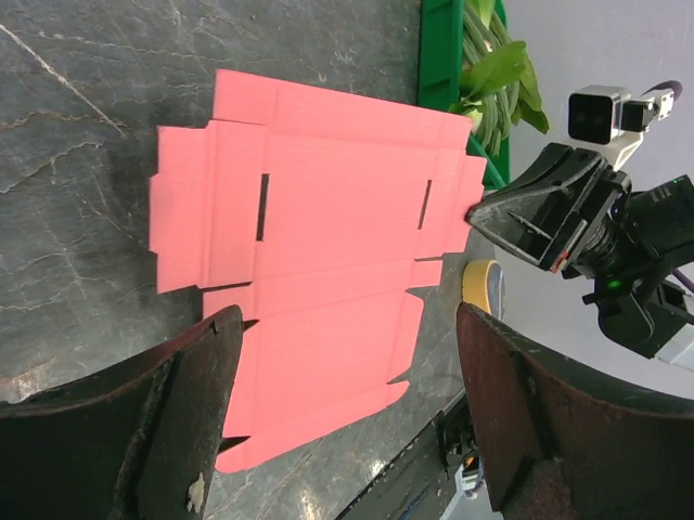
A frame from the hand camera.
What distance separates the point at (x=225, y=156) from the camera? approximately 18.7 cm
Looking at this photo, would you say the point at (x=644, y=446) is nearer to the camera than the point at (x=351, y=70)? yes
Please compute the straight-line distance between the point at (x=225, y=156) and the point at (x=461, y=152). approximately 16.9 cm
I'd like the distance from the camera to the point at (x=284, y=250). approximately 22.6 cm
